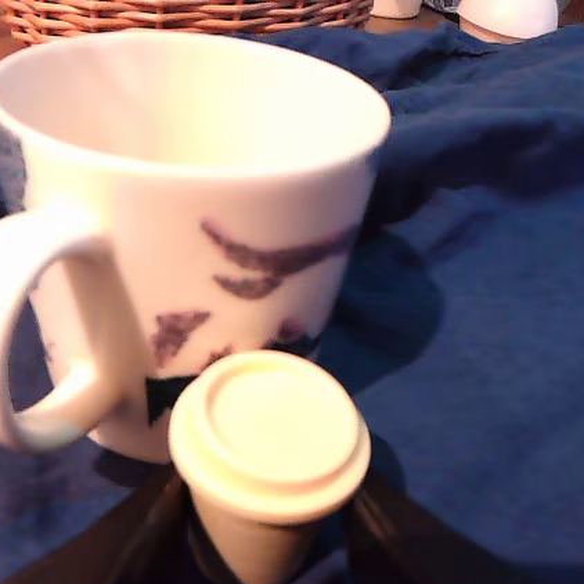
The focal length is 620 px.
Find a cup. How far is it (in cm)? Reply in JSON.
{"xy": [193, 222], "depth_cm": 10.4}
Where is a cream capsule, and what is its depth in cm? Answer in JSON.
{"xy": [269, 439], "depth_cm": 10.3}
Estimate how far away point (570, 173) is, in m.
0.265
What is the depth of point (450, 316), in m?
0.203
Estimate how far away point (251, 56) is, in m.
0.158
